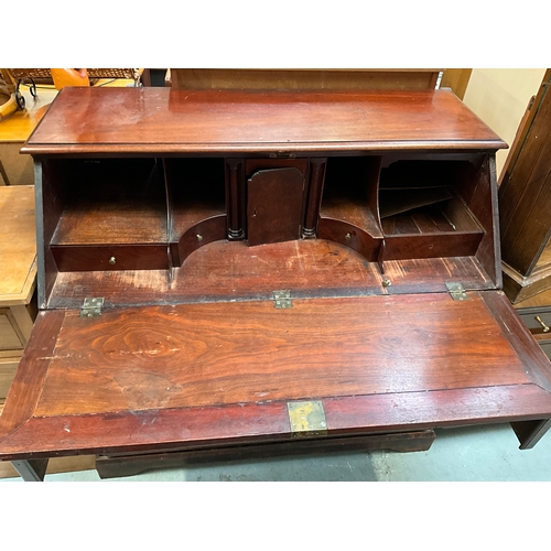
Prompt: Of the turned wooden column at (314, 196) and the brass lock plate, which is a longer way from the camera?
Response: The turned wooden column

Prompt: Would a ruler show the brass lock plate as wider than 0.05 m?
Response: Yes

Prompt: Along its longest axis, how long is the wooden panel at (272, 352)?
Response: 0.95 m

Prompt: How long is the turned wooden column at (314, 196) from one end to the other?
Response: 0.19 m

